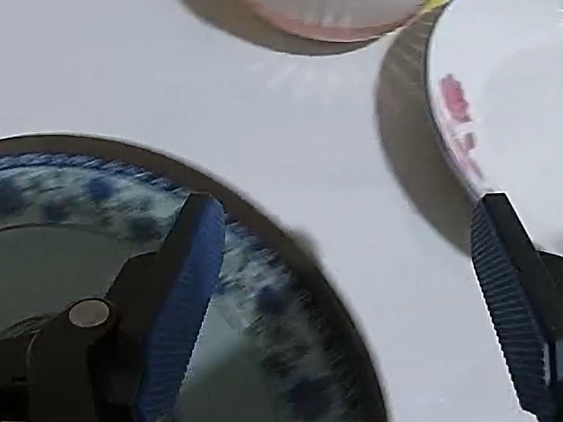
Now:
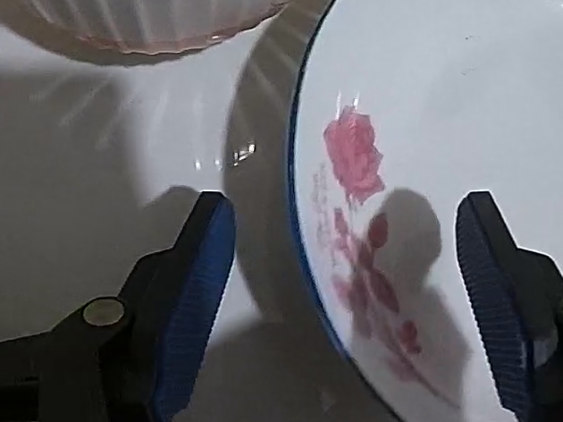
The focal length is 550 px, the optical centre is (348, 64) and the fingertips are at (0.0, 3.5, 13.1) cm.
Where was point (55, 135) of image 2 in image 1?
[267, 91]
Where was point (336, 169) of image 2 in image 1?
[446, 104]
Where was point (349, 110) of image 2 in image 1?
[449, 76]
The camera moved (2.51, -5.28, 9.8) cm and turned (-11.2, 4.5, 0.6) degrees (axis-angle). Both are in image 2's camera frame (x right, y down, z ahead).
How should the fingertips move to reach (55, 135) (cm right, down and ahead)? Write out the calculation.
Match in image 1: (267, 91)
Lens distortion: too large to triangulate
Depth by eye ≈ 13.3 cm
Right of the camera ≈ -7.9 cm
Down from the camera ≈ 1.9 cm
From the fingertips = (right, down, depth) - fingertips = (-7.9, 1.9, 13.3) - (0.0, 3.5, 13.1) = (-7.9, -1.6, 0.2) cm
Between the fingers? no
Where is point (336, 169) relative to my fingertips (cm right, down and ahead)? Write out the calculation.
Match in image 1: (446, 104)
Lens distortion: small
Corrected for the turn = (446, 104) rotated by (11.2, -4.5, -0.6) degrees = (402, -5)
Disparity in y = -5 - 169 = -174 px
Pixels from centre = -5 - 64 = -69 px
Depth = (focal length · move down - pixels from centre · move ahead) / disparity = (550 · (-5.28) - (-69) · 9.8) / (-174) = (-2904 - (-676.2)) / (-174) = -2227.8 / (-174) = 12.8 cm
Right of the camera = (x - centre x) · depth / focal length = (336 - 348) · 12.8 / 550 = -0.3 cm
Down from the camera = (y - centre y) · depth / focal length = (169 - 64) · 12.8 / 550 = 2.4 cm
From the fingertips = (right, down, depth) - fingertips = (-0.3, 2.4, 12.8) - (0.0, 3.5, 13.1) = (-0.3, -1.1, -0.3) cm
Between the fingers? maybe
